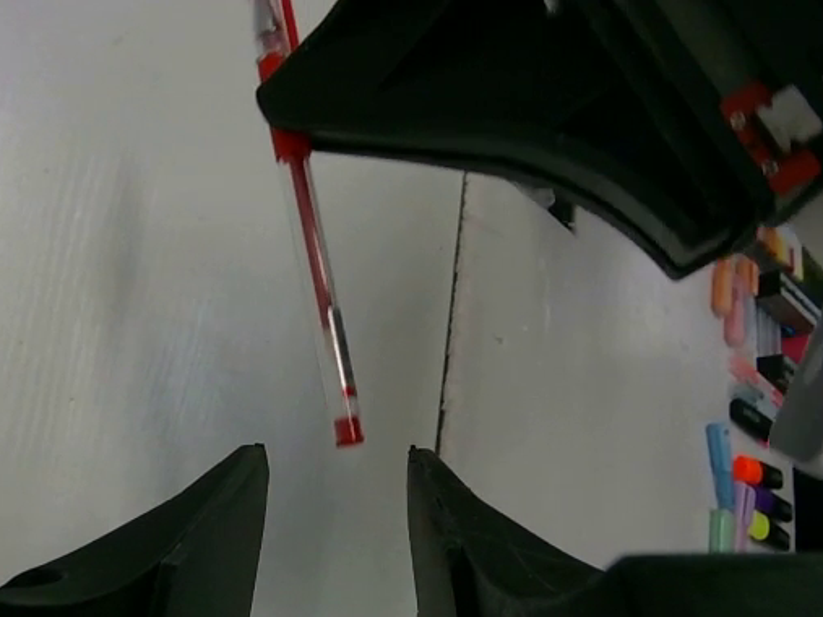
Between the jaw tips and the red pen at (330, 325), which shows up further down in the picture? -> the jaw tips
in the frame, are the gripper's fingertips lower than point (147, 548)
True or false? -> false
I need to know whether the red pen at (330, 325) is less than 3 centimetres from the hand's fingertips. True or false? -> false
